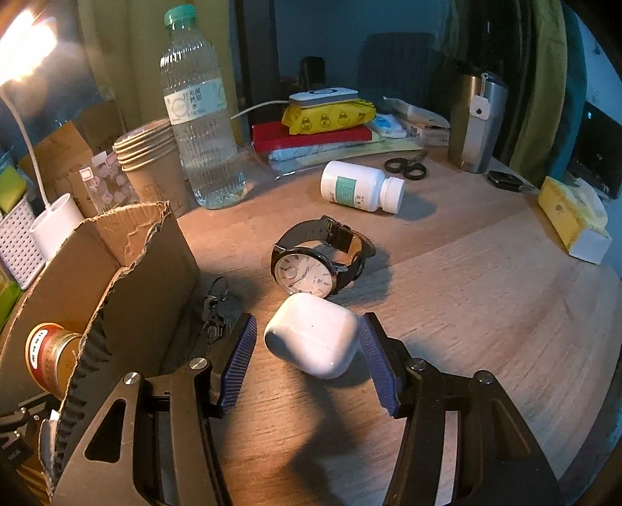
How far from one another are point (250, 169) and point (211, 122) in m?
0.14

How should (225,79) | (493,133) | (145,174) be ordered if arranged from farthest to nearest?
(225,79) > (493,133) > (145,174)

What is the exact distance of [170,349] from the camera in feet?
0.46

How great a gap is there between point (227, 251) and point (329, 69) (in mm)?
478

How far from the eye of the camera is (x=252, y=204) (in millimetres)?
257

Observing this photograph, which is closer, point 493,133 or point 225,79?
point 493,133

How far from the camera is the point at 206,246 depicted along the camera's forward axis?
8.40 inches

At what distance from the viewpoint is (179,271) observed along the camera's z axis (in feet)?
0.49

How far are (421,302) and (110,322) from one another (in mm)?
190

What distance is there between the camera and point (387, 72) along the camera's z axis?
1.520 ft

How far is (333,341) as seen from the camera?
0.12m

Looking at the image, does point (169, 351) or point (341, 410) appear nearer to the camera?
point (341, 410)

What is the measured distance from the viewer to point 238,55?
0.35m

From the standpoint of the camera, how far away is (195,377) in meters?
0.07

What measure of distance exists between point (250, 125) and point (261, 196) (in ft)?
0.96

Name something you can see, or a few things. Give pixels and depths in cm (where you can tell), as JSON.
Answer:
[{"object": "box", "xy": [128, 265]}, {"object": "wristwatch", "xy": [319, 265], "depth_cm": 14.0}, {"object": "white earbud case", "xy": [311, 335], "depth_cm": 11.9}, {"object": "white pill bottle", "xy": [362, 187], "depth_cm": 20.7}]

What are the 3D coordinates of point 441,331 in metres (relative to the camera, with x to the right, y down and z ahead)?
(0.089, 0.052, 0.136)

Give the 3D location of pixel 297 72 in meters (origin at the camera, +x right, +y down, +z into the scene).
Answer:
(-0.021, -0.387, 0.402)
